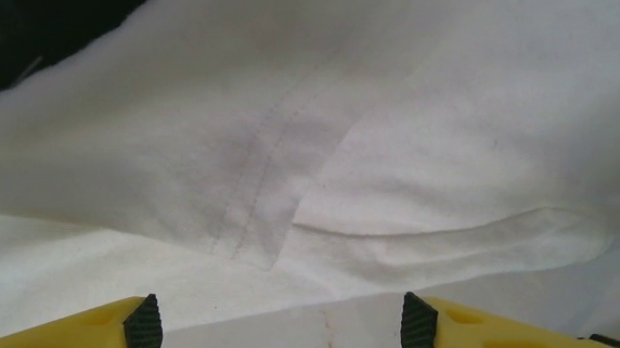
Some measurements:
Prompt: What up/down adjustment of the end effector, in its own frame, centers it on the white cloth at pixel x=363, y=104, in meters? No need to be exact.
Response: up 0.03 m

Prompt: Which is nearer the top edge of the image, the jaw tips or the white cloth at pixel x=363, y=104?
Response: the white cloth at pixel x=363, y=104

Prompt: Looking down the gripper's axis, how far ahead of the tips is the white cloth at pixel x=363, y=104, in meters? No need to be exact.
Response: about 0.05 m

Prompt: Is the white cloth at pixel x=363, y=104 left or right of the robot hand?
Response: right

